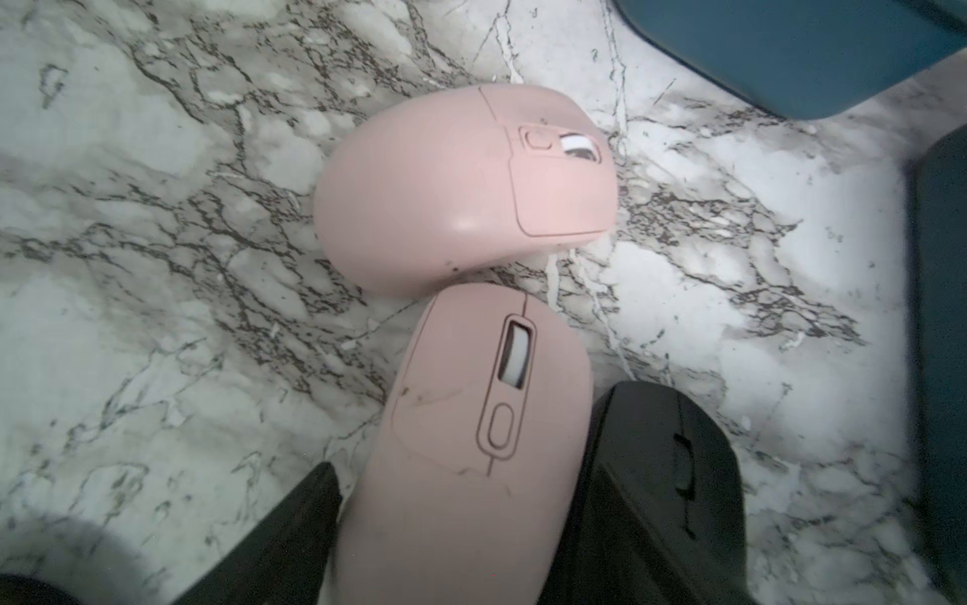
In a straight line, is the black mouse at (x=652, y=540) more than 20 mm from where the gripper's fingertips are? Return a boolean.

true

Tell me whether the dark teal plastic bin at (x=804, y=57) has to head closer to the camera or farther from the camera to reach the black mouse at (x=652, y=540).

closer

The black mouse at (x=652, y=540) doesn't move. Which way, right or left, does the dark teal plastic bin at (x=804, y=57) need to travel in the image to reach it?

left

